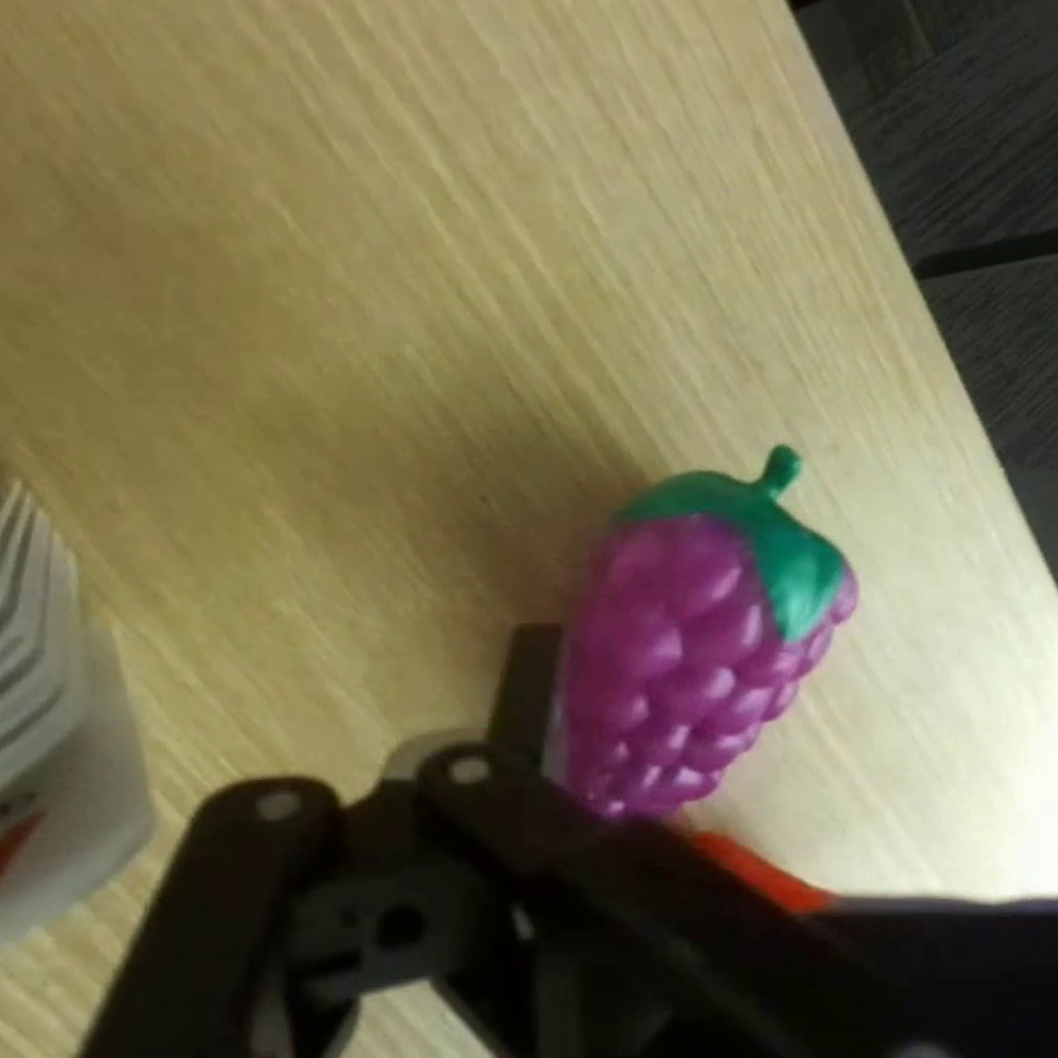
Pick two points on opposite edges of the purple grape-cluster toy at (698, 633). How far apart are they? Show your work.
True span: about 4.6 cm
Edges: (592, 561), (793, 698)
Apparent span = sqrt((793 - 592)^2 + (698 - 561)^2) = 243 px
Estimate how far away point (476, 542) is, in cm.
20.7
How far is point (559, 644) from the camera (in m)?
0.147
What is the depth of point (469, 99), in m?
0.194
